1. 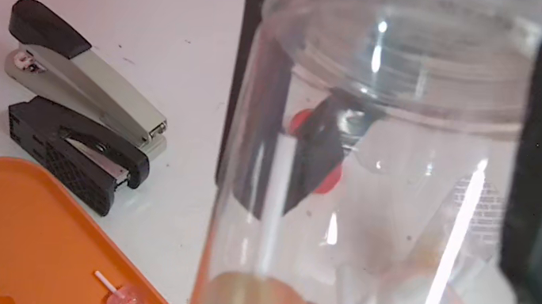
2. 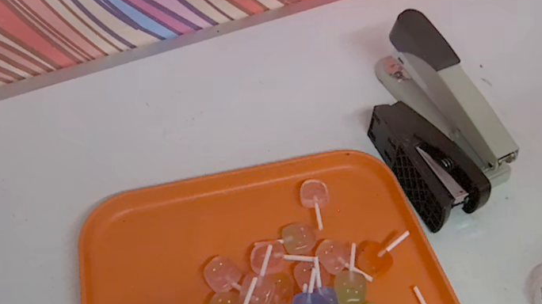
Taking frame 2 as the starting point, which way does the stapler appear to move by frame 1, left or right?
Left
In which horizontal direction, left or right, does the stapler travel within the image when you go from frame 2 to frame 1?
Left
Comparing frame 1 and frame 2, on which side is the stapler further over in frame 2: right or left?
Right
